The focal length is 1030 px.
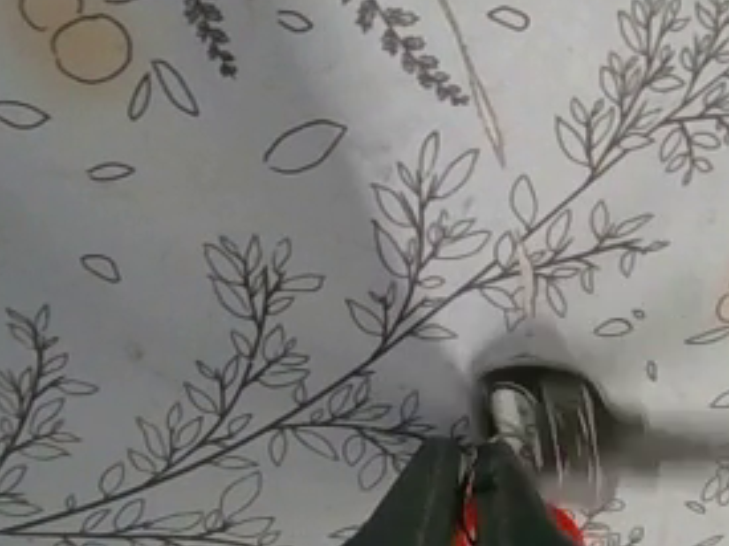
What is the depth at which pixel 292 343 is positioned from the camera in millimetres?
141

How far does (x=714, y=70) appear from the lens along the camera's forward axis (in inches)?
5.11

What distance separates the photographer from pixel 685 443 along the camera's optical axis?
15.2 cm

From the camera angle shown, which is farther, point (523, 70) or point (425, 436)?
point (425, 436)

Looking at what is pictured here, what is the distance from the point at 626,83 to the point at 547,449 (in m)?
0.053

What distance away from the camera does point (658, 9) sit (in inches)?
4.98

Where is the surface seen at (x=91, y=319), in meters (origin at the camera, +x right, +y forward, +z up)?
(-0.035, 0.138, -0.006)

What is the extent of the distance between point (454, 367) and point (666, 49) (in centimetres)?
5.1

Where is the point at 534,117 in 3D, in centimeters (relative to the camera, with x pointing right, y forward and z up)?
(2.2, 13.1, 2.0)

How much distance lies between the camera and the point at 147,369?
14.2cm

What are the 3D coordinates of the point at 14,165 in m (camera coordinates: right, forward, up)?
(-0.042, 0.129, 0.013)

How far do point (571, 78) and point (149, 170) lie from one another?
0.175 ft

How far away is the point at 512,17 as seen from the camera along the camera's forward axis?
12.6cm

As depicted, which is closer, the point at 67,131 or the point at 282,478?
the point at 67,131

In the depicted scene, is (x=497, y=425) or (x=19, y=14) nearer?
(x=19, y=14)

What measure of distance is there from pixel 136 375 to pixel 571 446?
0.062 m

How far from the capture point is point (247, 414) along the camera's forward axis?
5.71 inches

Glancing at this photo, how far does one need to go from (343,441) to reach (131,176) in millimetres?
47

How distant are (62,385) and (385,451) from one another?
0.045 m

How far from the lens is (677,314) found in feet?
0.471

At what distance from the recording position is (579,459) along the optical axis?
0.148 metres
